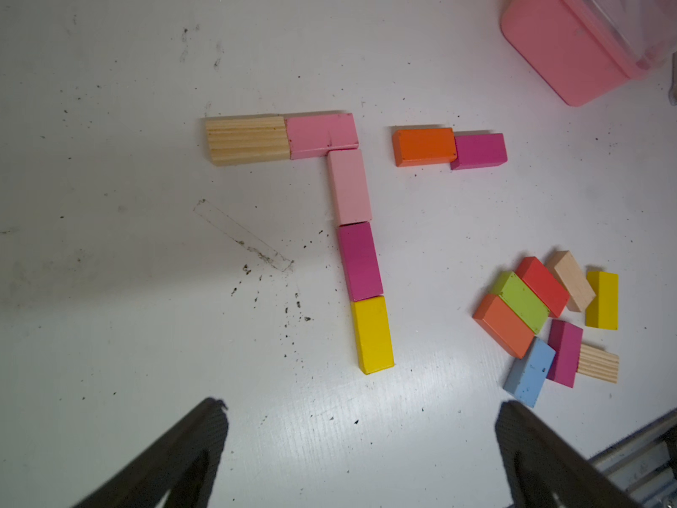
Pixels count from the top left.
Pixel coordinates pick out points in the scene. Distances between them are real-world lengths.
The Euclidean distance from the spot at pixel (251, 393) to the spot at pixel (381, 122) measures 25 centimeters.
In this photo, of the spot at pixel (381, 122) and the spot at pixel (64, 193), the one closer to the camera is the spot at pixel (64, 193).
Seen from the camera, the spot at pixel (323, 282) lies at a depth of 25 centimeters.
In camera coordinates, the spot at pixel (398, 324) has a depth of 26 centimeters.
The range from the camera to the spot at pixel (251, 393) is 23 centimeters.
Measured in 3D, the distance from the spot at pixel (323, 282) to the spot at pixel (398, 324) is 8 centimeters.
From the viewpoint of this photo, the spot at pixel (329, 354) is 25 centimeters away.
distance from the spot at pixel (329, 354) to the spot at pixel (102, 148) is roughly 23 centimeters
